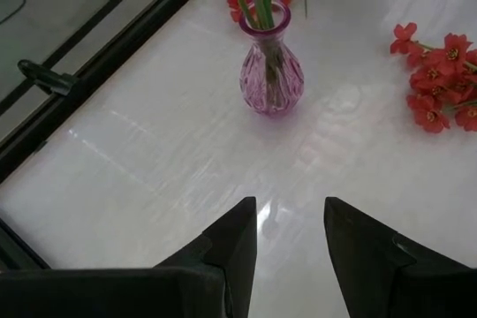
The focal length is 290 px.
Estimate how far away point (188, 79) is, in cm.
32.4
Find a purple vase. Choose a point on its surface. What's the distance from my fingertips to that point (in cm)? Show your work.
Where the fingertips would meet: at (290, 211), depth ≈ 11.0 cm
Purple vase: at (272, 79), depth ≈ 24.7 cm
Forward = object depth - fingertip depth = 24.7 - 11.0 = 13.7 cm
Right of the fingertips ≈ -0.3 cm
Down from the fingertips ≈ -9.0 cm
Total distance = sqrt(forward^2 + right^2 + down^2) = sqrt(13.7^2 + (-0.3)^2 + (-9.0)^2) = 16.4 cm
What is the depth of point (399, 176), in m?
0.262
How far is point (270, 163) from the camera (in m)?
0.277
